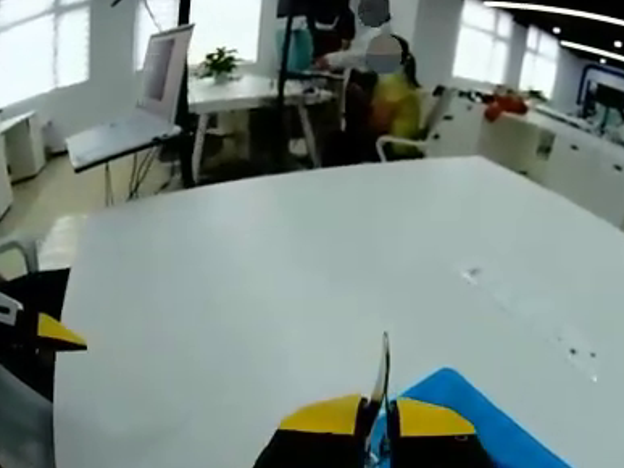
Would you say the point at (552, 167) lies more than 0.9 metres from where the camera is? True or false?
True
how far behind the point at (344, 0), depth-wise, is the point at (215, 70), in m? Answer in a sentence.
The range offset of the point at (215, 70) beyond the point at (344, 0) is 1.34 metres.
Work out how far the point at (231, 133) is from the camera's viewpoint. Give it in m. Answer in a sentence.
The point at (231, 133) appears at a camera distance of 3.00 metres.
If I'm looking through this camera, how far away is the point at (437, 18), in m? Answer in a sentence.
The estimated depth of the point at (437, 18) from the camera is 3.27 metres.
